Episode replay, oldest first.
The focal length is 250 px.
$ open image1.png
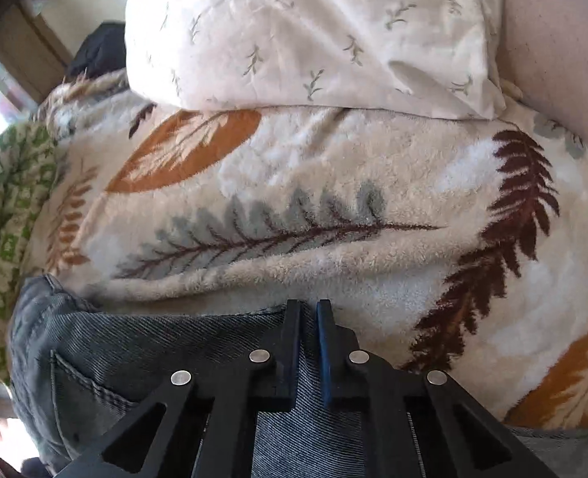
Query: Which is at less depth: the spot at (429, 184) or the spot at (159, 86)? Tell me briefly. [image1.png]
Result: The spot at (429, 184).
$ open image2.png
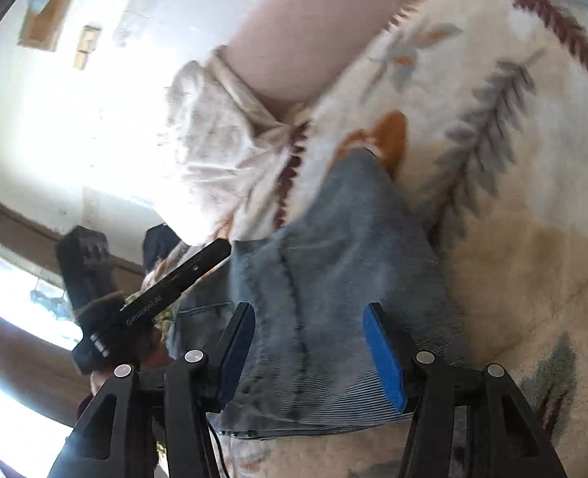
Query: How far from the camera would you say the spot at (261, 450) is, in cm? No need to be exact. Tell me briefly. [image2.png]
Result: 18cm or so.
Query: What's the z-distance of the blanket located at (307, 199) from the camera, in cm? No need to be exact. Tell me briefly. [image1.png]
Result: Close to 14cm.
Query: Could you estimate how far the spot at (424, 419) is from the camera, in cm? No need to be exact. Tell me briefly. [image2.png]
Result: 5cm.
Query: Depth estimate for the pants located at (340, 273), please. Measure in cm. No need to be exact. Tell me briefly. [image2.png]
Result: 17cm.
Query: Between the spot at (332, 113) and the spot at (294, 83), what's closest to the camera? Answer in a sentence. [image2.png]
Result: That's the spot at (332, 113).
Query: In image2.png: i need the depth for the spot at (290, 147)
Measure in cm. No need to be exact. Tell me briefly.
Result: 37cm or so.
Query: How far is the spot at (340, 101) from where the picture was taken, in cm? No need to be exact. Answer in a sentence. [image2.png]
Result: I'd estimate 31cm.
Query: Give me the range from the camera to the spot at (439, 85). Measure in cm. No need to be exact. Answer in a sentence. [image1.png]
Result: Its depth is about 12cm.
